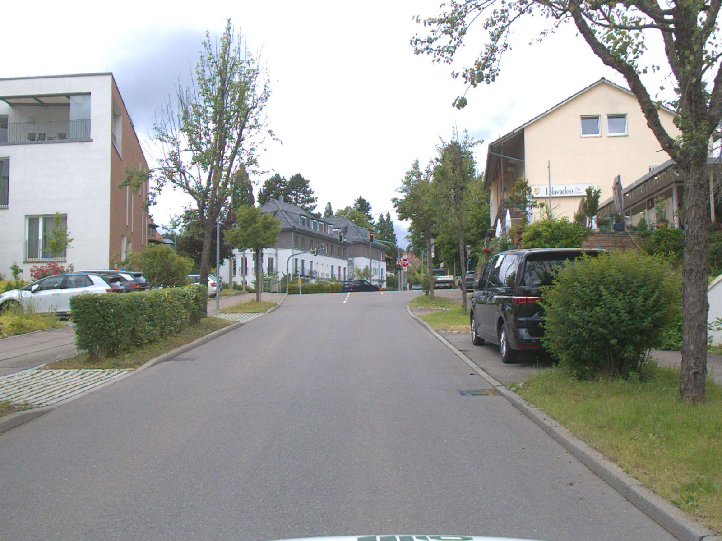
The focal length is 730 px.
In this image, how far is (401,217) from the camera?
1394 inches

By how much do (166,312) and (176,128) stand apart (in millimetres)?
6807

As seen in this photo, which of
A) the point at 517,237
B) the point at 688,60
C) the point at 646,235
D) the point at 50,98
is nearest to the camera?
the point at 688,60

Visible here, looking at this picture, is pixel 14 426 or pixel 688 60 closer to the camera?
pixel 688 60

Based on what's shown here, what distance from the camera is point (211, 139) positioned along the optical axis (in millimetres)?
21091

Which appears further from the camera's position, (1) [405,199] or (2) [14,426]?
(1) [405,199]

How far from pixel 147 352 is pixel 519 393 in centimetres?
847

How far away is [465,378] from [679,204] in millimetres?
21245

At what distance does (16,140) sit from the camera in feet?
138

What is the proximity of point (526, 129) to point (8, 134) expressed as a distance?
29188 millimetres

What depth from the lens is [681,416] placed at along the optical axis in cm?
635

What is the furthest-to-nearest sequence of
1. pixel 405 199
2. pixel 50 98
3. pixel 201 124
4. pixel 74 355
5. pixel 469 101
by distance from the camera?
pixel 50 98
pixel 405 199
pixel 201 124
pixel 74 355
pixel 469 101

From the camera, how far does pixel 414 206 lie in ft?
109

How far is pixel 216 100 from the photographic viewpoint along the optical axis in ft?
69.8

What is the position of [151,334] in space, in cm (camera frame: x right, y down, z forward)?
(-444, 129, 1555)

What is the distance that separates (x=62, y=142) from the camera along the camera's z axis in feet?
132

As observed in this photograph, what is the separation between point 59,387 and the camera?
10.7 m

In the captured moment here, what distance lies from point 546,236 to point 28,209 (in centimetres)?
2705

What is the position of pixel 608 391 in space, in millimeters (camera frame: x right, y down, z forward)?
(2730, 1270, 7977)

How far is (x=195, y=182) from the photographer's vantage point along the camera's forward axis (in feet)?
71.3

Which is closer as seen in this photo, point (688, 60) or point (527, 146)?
point (688, 60)

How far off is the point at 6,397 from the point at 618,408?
7737 millimetres

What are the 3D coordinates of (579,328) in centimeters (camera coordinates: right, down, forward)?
(265, 68, 879)
